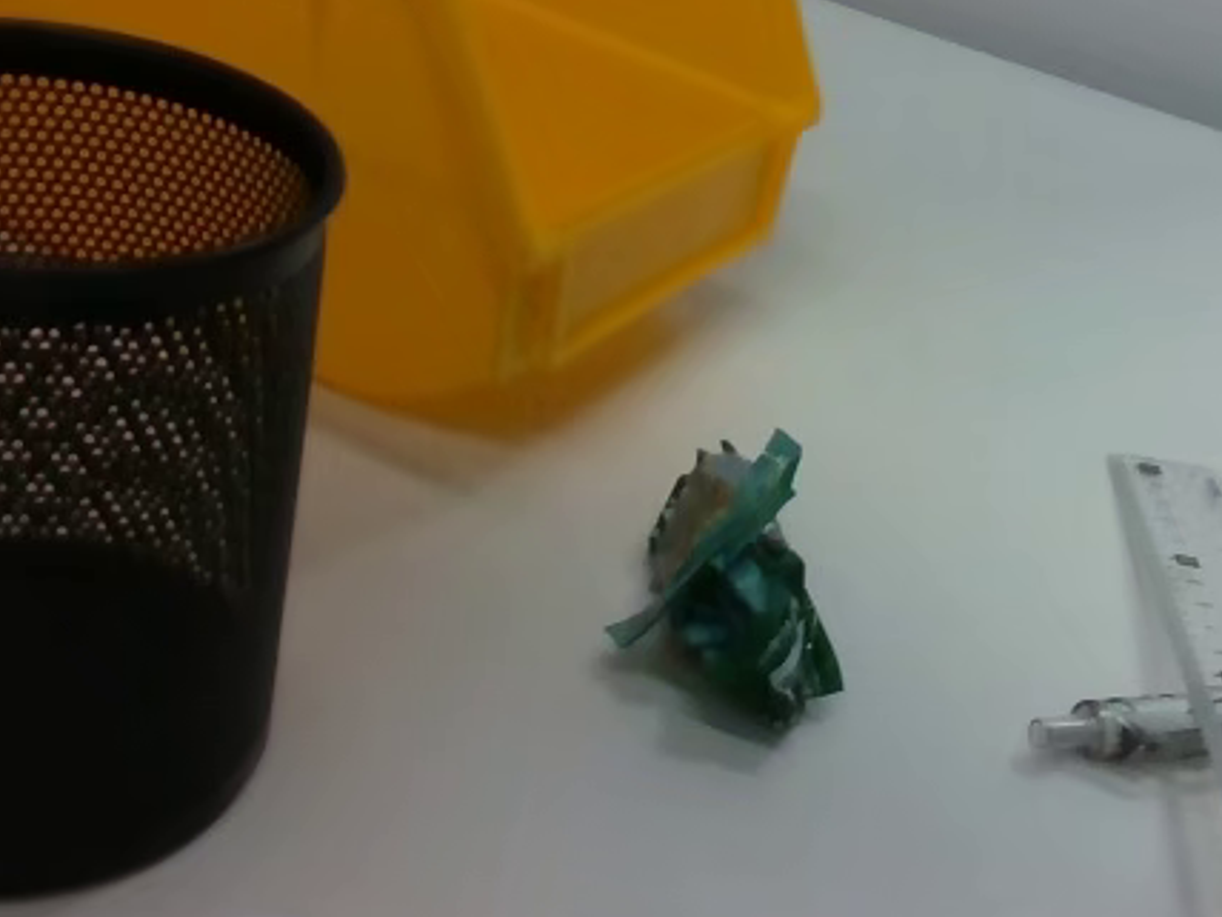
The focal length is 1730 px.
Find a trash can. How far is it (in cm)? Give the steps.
Position in the image: (87, 215)
Opposite edges: (92, 32), (92, 881)
Size in the image = 881 - 32 = 849 px
Actual size ≈ 12.9 cm
Depth = focal length * actual size / size in the image = 1730 * 12.9 / 849 = 26.3 cm
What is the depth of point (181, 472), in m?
0.234
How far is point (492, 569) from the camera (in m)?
0.351
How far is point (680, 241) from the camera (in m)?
0.414
